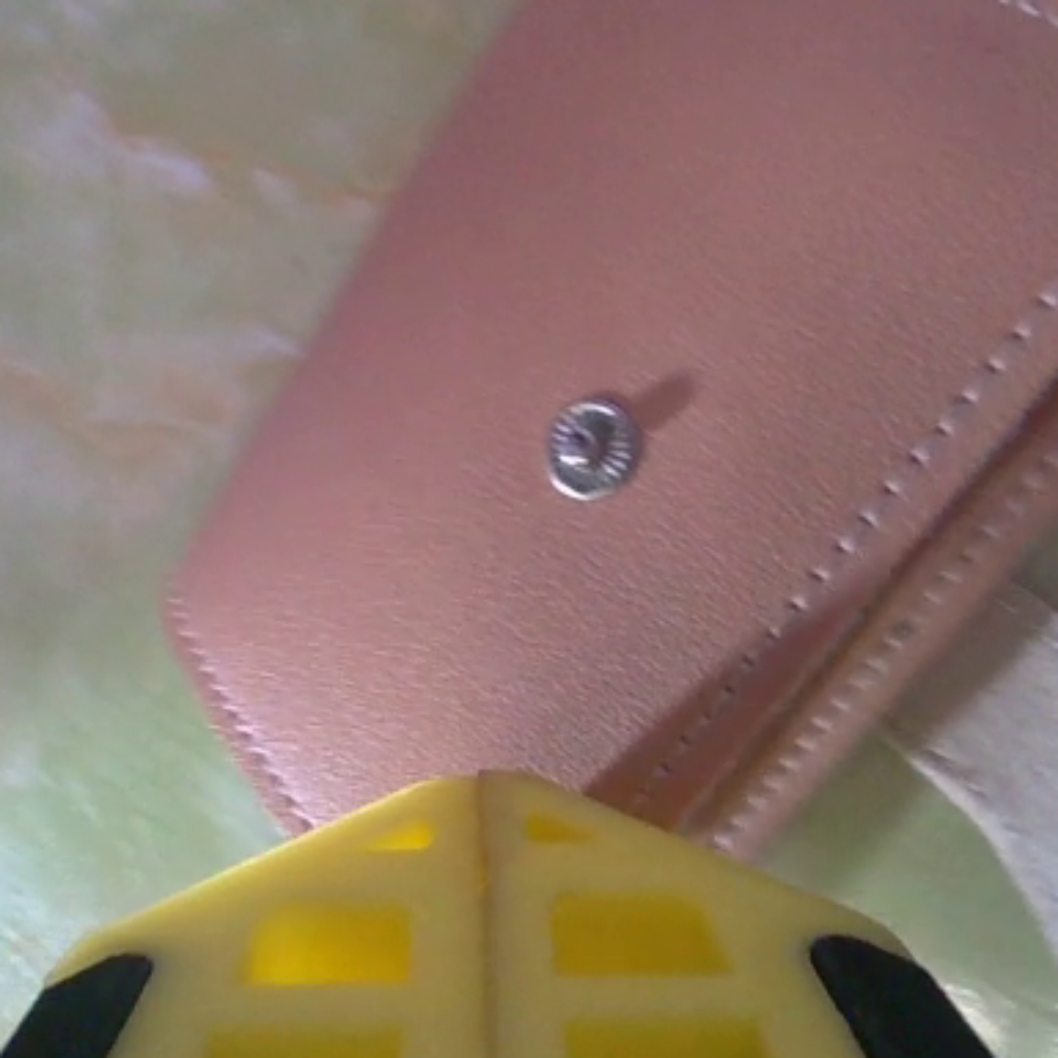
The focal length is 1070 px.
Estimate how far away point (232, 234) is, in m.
0.157
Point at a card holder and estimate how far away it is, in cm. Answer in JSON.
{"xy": [809, 240], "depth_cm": 9.6}
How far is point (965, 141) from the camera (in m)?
0.089
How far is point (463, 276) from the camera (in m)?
0.121
